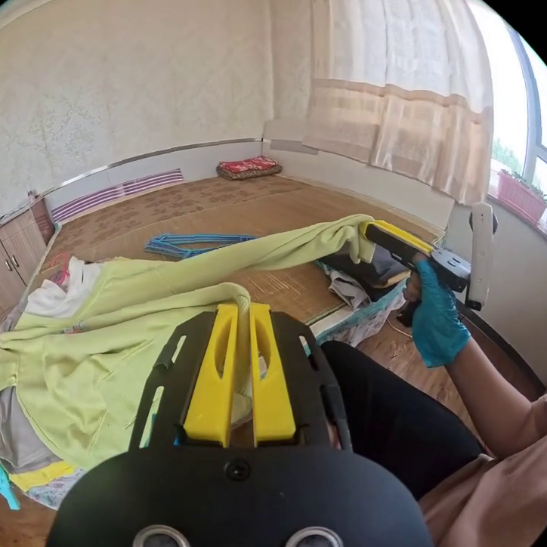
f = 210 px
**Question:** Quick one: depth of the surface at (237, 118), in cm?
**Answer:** Around 188.9 centimetres.

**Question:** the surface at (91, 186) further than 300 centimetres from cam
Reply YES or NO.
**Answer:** NO.

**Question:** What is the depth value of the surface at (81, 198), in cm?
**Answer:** Around 129.5 centimetres.

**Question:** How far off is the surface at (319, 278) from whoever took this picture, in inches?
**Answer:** Around 26.5 inches.

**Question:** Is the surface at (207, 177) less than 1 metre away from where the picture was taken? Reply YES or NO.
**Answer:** NO.

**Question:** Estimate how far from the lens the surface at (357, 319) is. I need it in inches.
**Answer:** Around 23.4 inches.

